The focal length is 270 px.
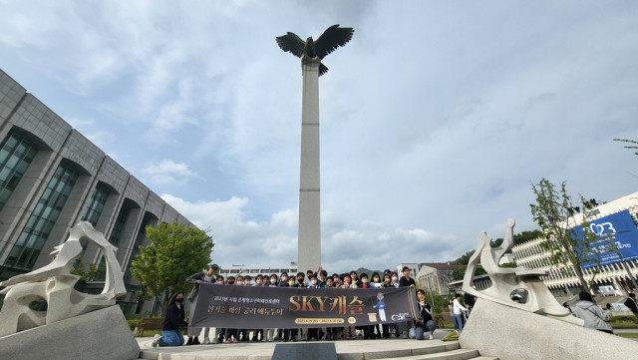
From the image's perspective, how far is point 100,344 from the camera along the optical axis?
471 centimetres

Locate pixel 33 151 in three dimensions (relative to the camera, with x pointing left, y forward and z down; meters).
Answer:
(26.29, 24.61, -2.66)

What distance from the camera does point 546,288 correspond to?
499 cm

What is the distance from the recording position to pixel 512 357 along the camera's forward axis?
186 inches

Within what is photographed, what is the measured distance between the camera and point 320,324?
689 centimetres

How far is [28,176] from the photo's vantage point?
23828 mm

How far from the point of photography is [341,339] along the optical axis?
23.9 ft

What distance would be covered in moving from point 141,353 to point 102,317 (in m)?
1.03

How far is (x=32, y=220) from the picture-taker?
80.5 ft

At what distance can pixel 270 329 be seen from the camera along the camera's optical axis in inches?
287

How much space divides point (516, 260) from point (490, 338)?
75.7 meters

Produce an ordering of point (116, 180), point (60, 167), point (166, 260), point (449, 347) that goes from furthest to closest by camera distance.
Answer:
1. point (116, 180)
2. point (60, 167)
3. point (166, 260)
4. point (449, 347)

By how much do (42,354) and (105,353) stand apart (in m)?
0.84

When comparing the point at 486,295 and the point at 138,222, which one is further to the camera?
the point at 138,222

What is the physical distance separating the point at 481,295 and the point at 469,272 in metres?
0.76

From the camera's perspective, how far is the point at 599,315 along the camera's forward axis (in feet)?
15.2

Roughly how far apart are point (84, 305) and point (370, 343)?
5781 mm

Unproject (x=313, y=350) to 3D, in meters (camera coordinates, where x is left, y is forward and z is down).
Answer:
(0.09, 4.32, 2.75)

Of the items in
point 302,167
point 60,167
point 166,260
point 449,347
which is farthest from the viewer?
point 60,167

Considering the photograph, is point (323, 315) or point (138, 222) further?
point (138, 222)

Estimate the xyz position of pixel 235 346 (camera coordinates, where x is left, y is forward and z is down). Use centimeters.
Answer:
(190, 609, 379)

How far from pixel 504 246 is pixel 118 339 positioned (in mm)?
8084

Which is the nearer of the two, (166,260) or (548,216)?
(548,216)
